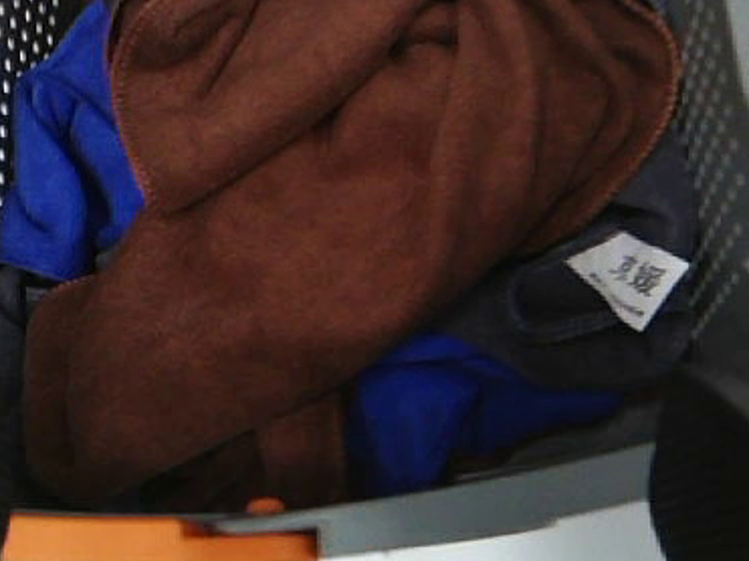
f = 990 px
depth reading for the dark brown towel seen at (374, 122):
32.1 centimetres
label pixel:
(628, 279)
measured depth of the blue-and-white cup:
not in this picture
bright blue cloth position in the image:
(61, 192)
